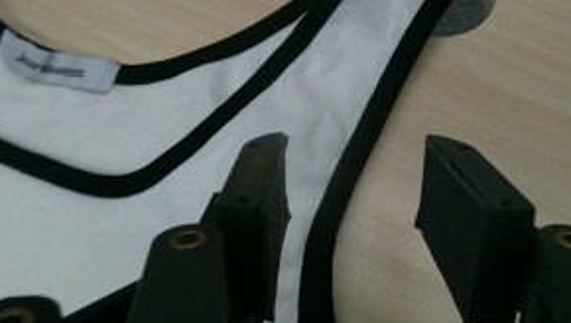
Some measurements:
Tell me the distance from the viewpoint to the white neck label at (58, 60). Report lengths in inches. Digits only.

7.6

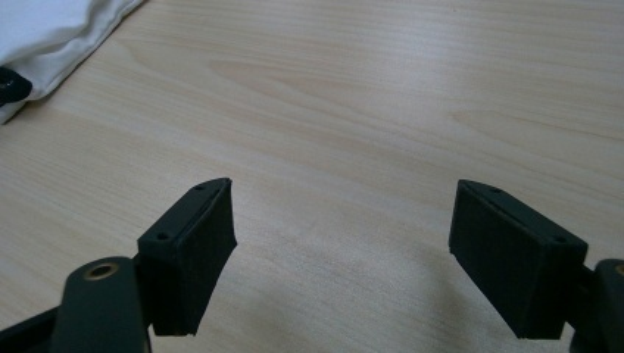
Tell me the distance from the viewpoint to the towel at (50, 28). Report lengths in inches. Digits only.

8.2

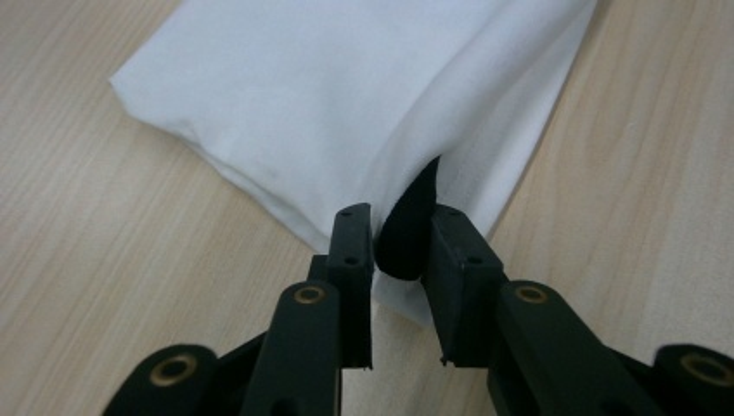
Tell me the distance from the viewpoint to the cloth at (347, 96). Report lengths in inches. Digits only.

6.1

